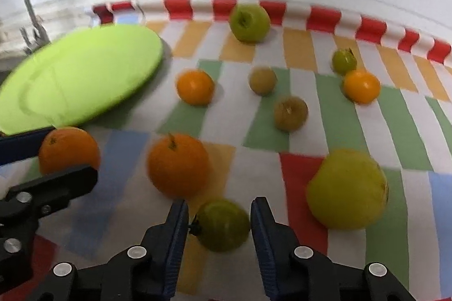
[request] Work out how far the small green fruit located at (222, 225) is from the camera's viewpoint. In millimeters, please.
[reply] 111 mm, roughly.
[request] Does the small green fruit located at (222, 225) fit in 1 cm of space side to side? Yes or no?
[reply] no
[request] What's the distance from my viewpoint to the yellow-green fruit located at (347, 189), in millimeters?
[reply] Close to 118 mm.
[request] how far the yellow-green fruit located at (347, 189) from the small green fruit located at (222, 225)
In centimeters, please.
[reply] It comes to 6.7 cm.
